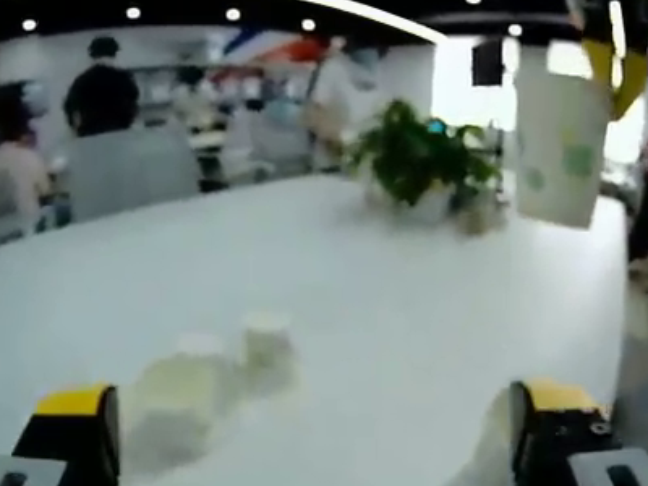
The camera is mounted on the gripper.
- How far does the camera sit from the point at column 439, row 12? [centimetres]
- Around 402.9 cm
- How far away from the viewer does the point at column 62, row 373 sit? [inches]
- Around 12.8 in
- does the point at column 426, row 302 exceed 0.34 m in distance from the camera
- Yep
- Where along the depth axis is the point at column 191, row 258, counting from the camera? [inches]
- Around 25.9 in
